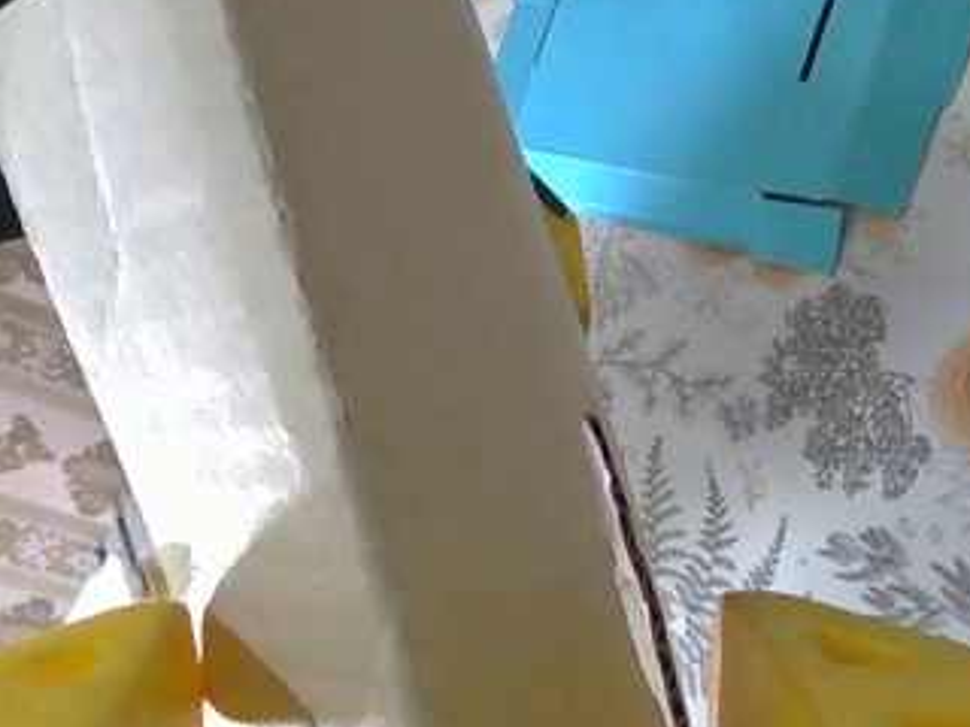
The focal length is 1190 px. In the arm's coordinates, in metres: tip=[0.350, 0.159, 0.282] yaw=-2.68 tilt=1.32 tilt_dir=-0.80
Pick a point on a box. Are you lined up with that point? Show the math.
Box: pixel (374, 386)
Going straight down, the gripper lands at: (457, 652)
Offset right in the picture ≈ 0.014 m, after correcting for the viewing angle (in raw pixels, the point is left of the landing spot)
Offset up in the picture ≈ 0.010 m
Picture right, in the arm's axes = (cos(yaw), sin(yaw)) = (cos(-2.68), sin(-2.68)) = (-0.895, -0.445)
Picture up, in the arm's axes = (-sin(yaw), cos(yaw)) = (0.445, -0.895)
Move = offset right × picture right + offset up × picture up = 0.014 × (-0.895, -0.445) + 0.010 × (0.445, -0.895) = (-0.008, -0.015) m
New position = tip + move = (0.350, 0.159) + (-0.008, -0.015) = (0.342, 0.144) m
Length of the move = √((-0.008)² + (-0.015)²) = 0.017 m
Lined up (within 0.02 m)? 0.017 < 0.02, so yes
